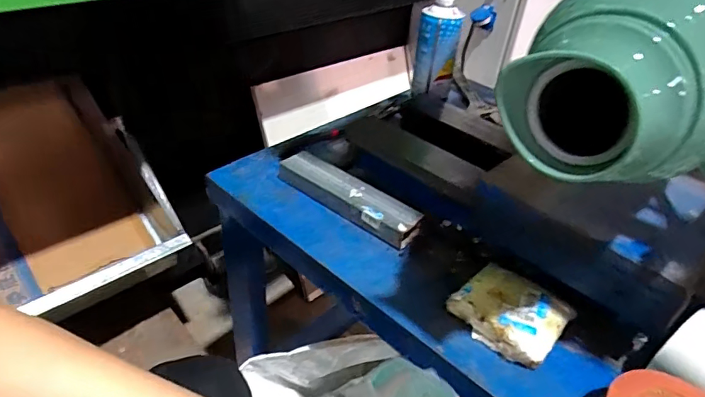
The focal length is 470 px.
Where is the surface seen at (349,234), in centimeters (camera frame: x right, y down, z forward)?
(-0.4, 4.3, 57.1)

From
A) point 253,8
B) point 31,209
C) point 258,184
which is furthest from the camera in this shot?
point 31,209

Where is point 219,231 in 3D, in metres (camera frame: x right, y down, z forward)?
(-0.370, 0.092, 1.325)

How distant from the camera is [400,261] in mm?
537

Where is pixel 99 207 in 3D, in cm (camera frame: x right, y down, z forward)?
(-65.0, 2.2, 121.7)

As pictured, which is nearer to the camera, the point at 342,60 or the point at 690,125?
the point at 690,125

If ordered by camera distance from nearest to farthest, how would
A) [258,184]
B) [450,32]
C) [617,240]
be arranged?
[617,240]
[258,184]
[450,32]

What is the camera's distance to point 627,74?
0.274m

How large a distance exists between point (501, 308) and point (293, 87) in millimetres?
915

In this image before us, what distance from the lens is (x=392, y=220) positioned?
555 mm

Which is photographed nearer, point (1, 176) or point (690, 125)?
point (690, 125)

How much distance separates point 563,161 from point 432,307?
0.248m

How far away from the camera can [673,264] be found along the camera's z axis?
15.80 inches

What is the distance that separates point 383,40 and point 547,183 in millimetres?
976

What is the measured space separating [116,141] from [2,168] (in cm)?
32.3

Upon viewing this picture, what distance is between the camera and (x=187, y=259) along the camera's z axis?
1328mm

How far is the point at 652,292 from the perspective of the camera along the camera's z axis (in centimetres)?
40.0

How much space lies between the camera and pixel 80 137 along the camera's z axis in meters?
1.023

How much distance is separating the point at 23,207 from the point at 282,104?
0.706m

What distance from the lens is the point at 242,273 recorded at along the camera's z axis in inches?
54.14

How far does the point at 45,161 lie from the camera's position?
3.559 ft

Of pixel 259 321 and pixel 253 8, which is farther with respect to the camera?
pixel 259 321

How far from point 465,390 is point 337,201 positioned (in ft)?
0.869
